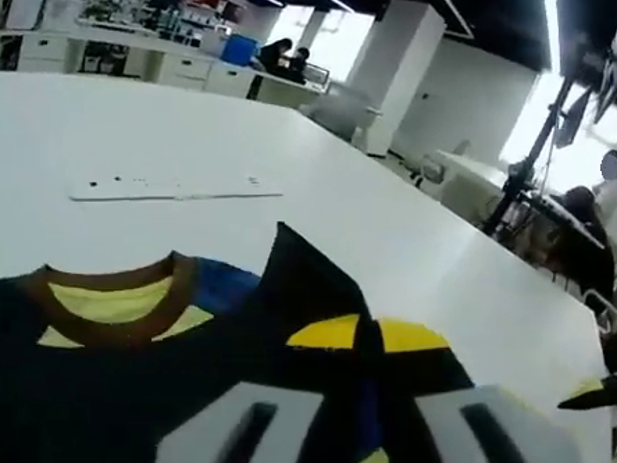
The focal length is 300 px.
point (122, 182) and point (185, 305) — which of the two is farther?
point (122, 182)

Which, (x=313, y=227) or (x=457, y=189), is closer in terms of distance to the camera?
(x=313, y=227)

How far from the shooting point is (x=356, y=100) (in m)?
2.625

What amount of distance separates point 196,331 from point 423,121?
498.3 centimetres

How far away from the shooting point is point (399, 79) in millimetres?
3662

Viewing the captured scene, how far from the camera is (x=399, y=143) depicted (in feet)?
15.376

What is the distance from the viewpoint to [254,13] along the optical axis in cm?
543.6

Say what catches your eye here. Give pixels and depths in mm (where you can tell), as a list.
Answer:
- dark sleeve (303, 277)
- thin pale strip (174, 188): 325 mm

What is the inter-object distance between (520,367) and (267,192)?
15.46 inches

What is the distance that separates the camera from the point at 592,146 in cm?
256.2

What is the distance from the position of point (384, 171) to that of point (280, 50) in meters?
3.199

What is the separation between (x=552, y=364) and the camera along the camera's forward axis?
0.804ft

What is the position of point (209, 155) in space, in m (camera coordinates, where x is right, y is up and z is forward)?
(-0.163, 0.116, 0.440)

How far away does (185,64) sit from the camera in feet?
5.719

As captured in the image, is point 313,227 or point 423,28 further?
point 423,28

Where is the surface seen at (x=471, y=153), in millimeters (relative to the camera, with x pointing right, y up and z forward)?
(2532, 1190, 3950)

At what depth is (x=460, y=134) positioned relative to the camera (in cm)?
400.0

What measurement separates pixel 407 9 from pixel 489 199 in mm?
3431
